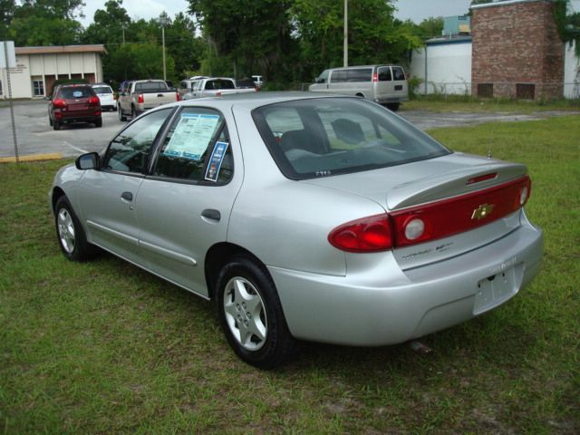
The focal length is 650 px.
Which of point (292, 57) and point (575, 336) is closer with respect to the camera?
point (575, 336)

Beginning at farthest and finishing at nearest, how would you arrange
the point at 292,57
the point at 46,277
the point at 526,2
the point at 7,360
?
the point at 292,57, the point at 526,2, the point at 46,277, the point at 7,360

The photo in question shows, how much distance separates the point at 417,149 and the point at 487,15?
33672 mm

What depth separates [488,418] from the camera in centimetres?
314

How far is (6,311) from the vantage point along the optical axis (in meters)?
4.67

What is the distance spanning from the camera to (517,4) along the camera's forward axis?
33.1 meters

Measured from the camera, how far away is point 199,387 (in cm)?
351

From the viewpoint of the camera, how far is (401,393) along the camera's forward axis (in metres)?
3.39

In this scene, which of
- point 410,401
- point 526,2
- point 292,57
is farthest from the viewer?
point 292,57

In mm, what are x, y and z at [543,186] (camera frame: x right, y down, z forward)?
(3322, -410, 8539)

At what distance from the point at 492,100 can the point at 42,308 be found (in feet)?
104

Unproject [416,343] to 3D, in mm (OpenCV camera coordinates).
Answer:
(693, 688, 3570)

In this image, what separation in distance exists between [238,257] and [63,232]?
9.56 ft

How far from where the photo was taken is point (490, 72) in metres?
34.8

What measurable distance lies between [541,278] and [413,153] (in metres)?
1.68

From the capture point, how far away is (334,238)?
3117 millimetres

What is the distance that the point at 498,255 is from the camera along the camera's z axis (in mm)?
3502

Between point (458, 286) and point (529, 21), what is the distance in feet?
108

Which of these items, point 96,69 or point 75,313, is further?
point 96,69

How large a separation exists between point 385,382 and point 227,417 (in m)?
0.89

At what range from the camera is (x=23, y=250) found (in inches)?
248

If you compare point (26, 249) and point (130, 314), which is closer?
point (130, 314)

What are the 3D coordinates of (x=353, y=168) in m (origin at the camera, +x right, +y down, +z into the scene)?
(0.37, -0.28, 3.73)
